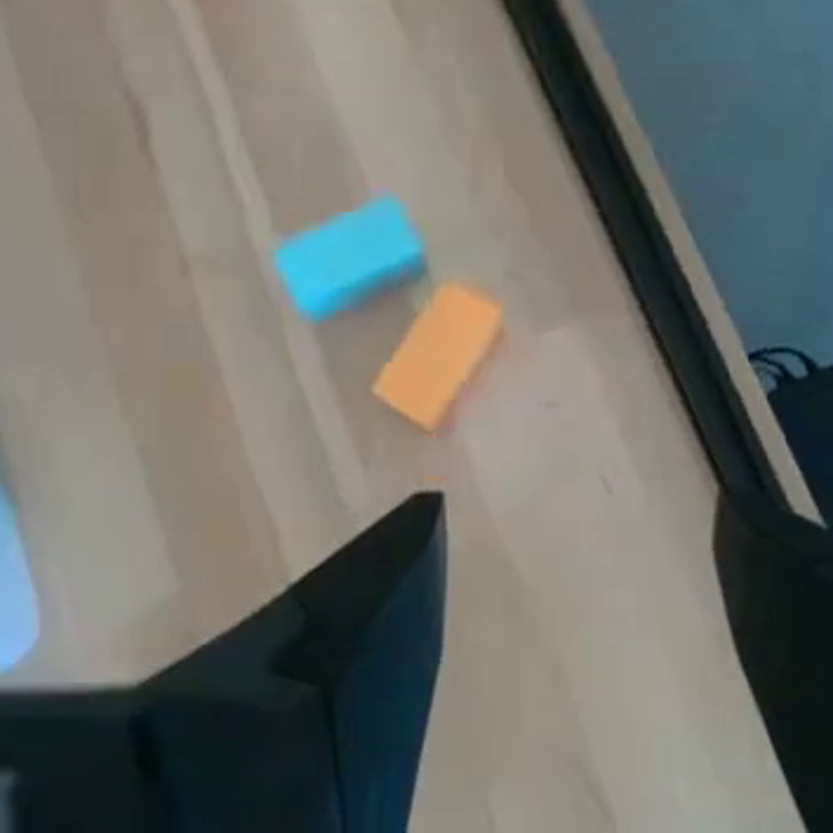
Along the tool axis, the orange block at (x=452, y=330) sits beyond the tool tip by 0.23 m.
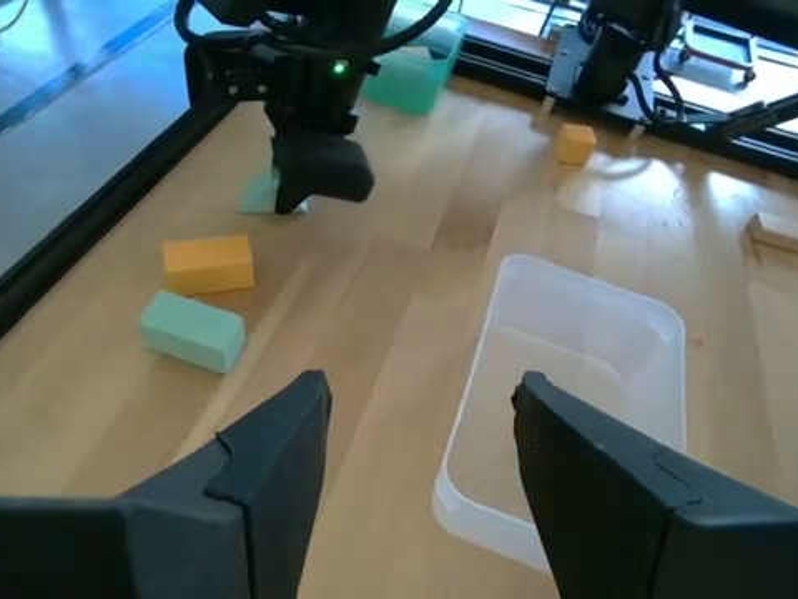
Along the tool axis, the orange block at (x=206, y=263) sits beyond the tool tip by 0.28 m.
